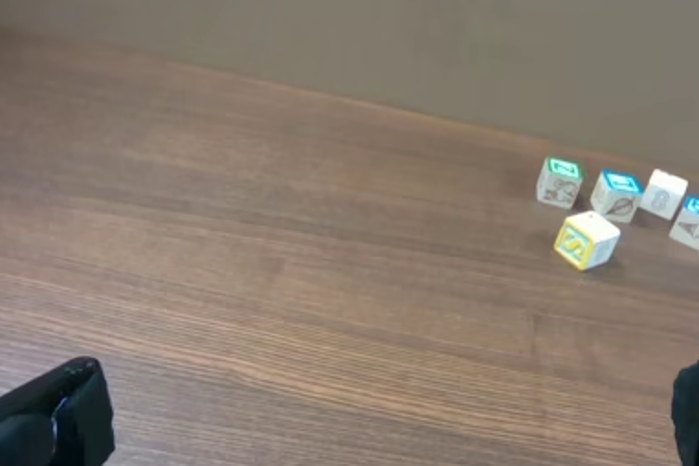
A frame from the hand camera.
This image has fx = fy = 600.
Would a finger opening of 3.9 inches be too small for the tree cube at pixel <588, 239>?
Nope
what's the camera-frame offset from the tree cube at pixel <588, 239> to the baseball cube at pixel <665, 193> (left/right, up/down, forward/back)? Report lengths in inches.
Right by 4 inches; up by 1 inch; forward by 4 inches
